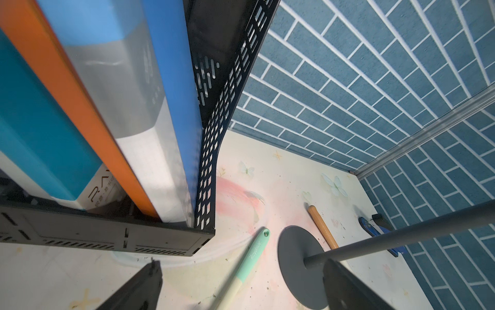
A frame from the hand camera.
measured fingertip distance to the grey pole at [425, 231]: 9 inches.
